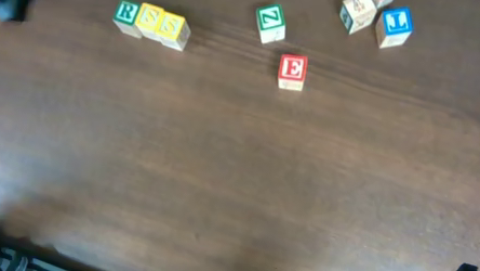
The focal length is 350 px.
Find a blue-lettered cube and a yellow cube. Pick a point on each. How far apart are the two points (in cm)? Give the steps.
Blue-lettered cube: pixel (396, 26), depth ≈ 40.5 cm
Yellow cube: pixel (172, 30), depth ≈ 43.6 cm
Gap across the image ≈ 26.6 cm
Depth gap = 43.6 - 40.5 = 3.1 cm
Total distance = √(gap across the image² + depth gap²) = √(26.6² + 3.1²) = 26.8 cm
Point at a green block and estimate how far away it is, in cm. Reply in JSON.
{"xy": [270, 14], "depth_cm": 42.3}
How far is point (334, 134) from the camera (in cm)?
43.0
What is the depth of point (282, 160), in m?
0.433
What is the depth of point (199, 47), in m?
0.461
